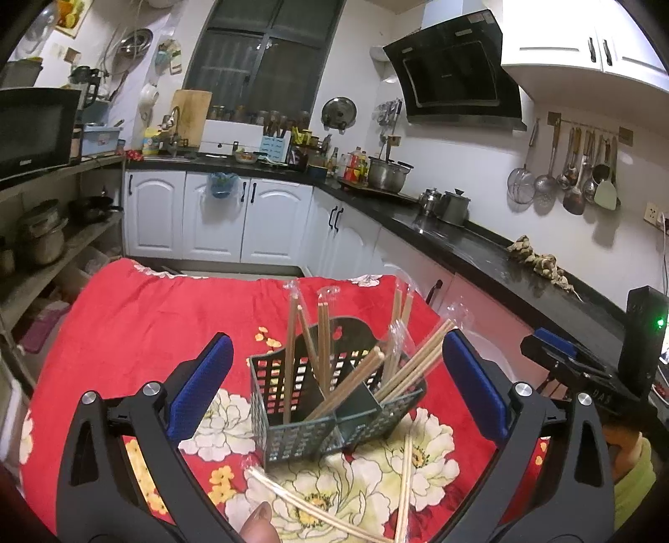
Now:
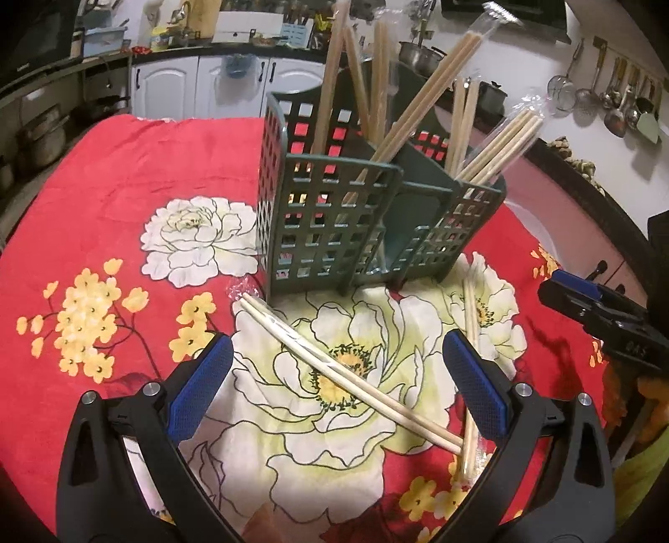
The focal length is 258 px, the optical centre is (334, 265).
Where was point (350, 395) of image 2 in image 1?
[318, 520]
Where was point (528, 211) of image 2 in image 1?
[483, 338]
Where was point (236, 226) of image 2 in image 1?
[237, 416]
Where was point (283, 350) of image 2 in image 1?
[277, 497]
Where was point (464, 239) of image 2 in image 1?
[399, 417]
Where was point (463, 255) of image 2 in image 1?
[407, 416]
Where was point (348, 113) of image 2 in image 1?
[306, 359]
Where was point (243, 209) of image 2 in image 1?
[239, 400]
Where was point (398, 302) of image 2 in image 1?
[350, 463]
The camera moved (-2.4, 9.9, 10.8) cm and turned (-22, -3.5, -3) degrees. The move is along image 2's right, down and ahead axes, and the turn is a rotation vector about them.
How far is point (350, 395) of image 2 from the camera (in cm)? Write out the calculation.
In image 1: (318, 520)
Lens distortion: too large to triangulate
Depth ≈ 13.7 cm
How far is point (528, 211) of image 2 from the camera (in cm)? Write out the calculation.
In image 1: (483, 338)
Lens distortion: too large to triangulate
Depth ≈ 41.2 cm
